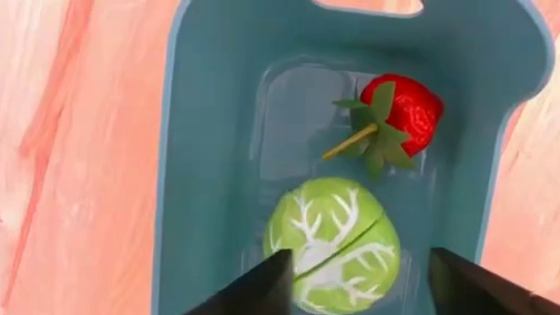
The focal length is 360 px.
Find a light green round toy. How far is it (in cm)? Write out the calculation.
Location: (329, 223)
Edges: (297, 188), (370, 305)
Size in the image = √((370 − 297)² + (305 − 188)²) = 138 px
Actual size ≈ 5.0 cm
Distance from the camera = focal length × actual size / size in the image = 360 × 5.0 / 138 = 13.0 cm
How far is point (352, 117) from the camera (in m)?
0.149
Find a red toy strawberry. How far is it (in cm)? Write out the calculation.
Location: (396, 112)
Edges: (369, 169), (399, 76)
Size in the image = √((399 − 369)² + (169 − 76)²) = 98 px
Actual size ≈ 3.8 cm
Distance from the camera = focal length × actual size / size in the image = 360 × 3.8 / 98 = 14.0 cm
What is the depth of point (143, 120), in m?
0.167
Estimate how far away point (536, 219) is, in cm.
17.0
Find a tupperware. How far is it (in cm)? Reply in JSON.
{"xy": [271, 57], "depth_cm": 15.3}
